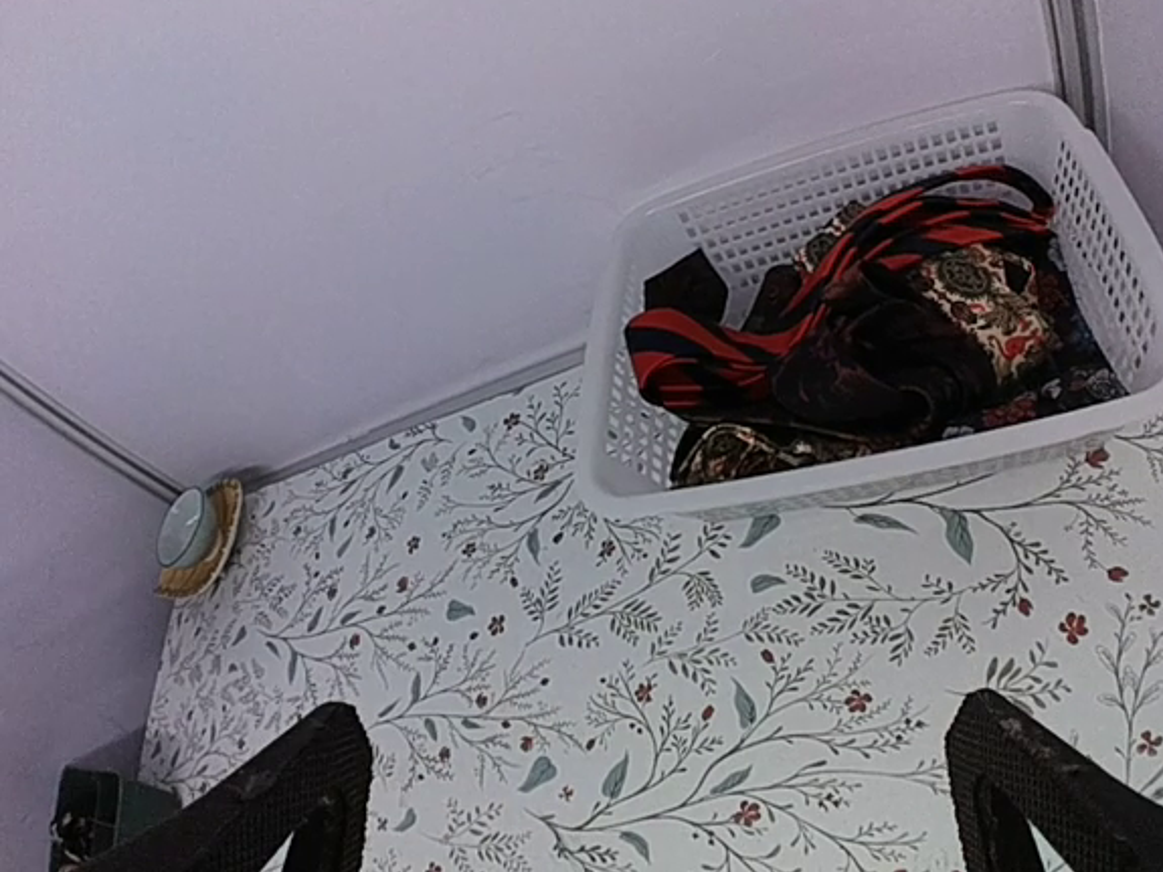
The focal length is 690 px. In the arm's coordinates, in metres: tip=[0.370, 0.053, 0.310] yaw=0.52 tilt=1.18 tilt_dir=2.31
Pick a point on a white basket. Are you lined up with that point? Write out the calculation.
White basket: pixel (757, 211)
Going straight down, the gripper lands at: (927, 804)
Error right in the picture ≈ -0.020 m
Error up in the picture ≈ 0.395 m
Picture right, in the arm's axes = (cos(yaw), sin(yaw)) = (cos(0.52), sin(0.52)) = (0.868, 0.497)
Picture up, in the arm's axes = (-sin(yaw), cos(yaw)) = (-0.497, 0.868)
Move = error right * picture right + error up * picture up = -0.020 * (0.868, 0.497) + 0.395 * (-0.497, 0.868) = (-0.214, 0.333) m
Target = tip + move = (0.370, 0.053) + (-0.214, 0.333) = (0.156, 0.386) m
Length of the move = sqrt((-0.214)^2 + 0.333^2) = 0.396 m
Lined up (within 0.02 m)? 0.396 >= 0.02, so no
